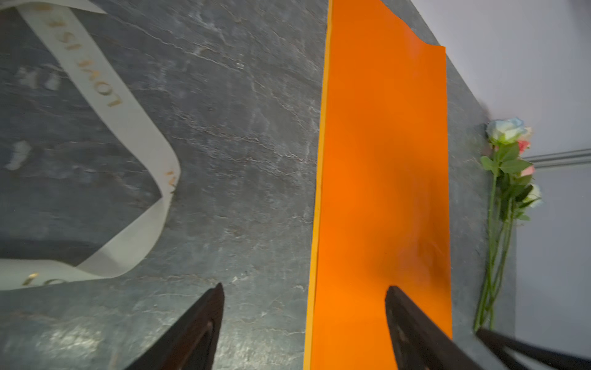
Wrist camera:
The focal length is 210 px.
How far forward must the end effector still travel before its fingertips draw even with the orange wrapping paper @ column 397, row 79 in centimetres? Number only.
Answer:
31.7
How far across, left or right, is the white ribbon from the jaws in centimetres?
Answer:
16.4 left
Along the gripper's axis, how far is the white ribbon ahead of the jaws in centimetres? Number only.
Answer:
11.0
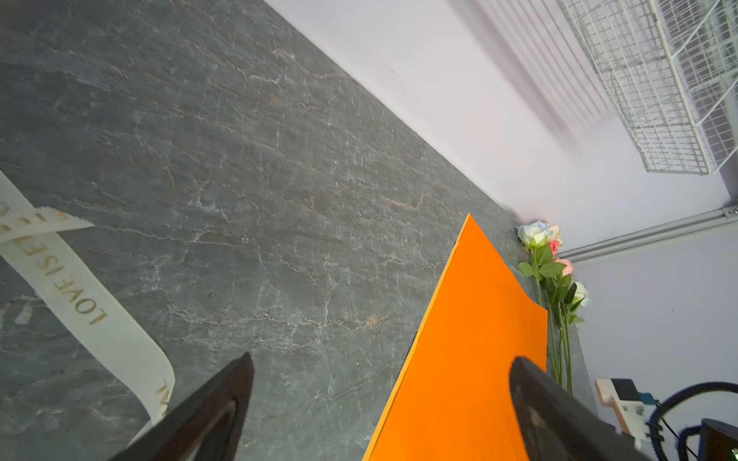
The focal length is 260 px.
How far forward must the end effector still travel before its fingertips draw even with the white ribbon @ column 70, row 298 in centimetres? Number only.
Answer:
7.3
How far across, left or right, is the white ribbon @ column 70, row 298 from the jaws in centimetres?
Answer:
19.7 left
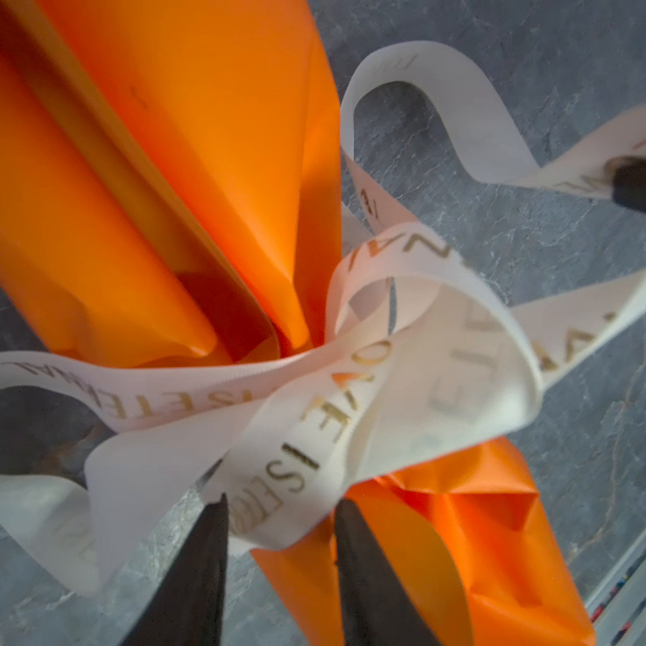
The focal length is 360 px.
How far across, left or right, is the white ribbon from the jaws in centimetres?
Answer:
1.0 right
